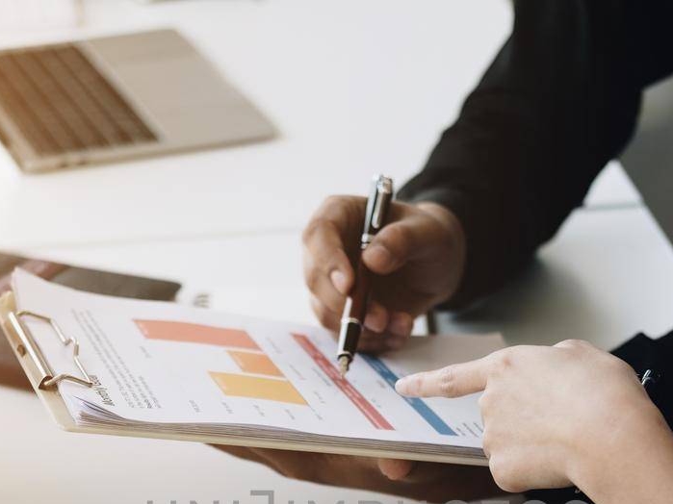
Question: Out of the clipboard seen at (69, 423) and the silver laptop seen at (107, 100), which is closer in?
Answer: clipboard

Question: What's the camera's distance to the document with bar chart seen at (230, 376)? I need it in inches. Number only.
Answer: 49.7

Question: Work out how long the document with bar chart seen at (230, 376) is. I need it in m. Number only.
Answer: 0.279

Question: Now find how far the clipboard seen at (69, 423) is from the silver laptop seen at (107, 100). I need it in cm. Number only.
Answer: 73.7

